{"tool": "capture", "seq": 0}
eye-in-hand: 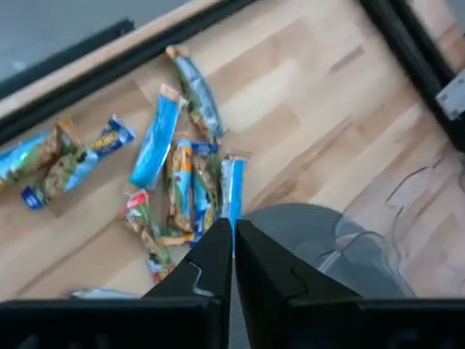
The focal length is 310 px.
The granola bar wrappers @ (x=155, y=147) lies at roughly 0.350 m from the camera.
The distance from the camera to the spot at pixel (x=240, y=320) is 0.379 m.
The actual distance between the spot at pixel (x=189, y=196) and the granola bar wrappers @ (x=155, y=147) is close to 0.069 m.
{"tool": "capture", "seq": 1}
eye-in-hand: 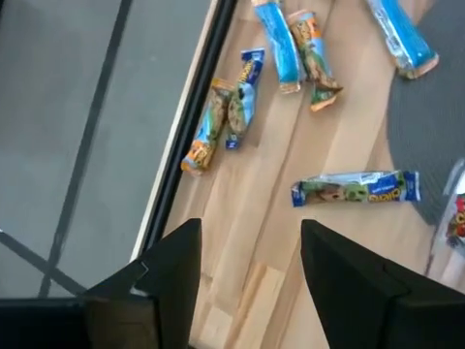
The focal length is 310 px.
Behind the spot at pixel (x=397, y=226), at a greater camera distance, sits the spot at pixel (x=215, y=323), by 0.073 m.
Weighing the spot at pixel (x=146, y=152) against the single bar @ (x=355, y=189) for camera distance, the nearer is the single bar @ (x=355, y=189).
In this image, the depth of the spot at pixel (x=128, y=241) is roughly 1.518 m.
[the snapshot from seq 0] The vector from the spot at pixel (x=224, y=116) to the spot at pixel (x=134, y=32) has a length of 0.152 m.
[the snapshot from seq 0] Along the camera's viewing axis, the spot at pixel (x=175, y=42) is 0.392 m out.
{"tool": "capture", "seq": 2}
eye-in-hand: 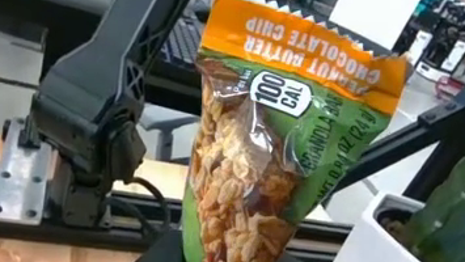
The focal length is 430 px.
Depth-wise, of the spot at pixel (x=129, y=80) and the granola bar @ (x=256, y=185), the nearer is the granola bar @ (x=256, y=185).
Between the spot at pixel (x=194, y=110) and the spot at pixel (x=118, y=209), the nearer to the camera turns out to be the spot at pixel (x=118, y=209).
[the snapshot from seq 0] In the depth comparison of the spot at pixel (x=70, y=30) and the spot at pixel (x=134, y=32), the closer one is the spot at pixel (x=134, y=32).
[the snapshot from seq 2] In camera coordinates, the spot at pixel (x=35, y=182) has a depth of 0.398 m.
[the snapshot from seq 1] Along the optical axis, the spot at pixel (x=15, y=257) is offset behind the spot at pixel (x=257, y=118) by 1.437 m.
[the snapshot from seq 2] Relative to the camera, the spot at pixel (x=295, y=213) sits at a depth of 0.078 m.
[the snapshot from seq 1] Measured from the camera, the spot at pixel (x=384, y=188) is 0.334 m away.
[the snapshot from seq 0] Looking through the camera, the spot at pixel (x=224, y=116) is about 0.413 m away.
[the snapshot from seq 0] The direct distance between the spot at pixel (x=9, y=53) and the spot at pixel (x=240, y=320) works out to 1.233 m.
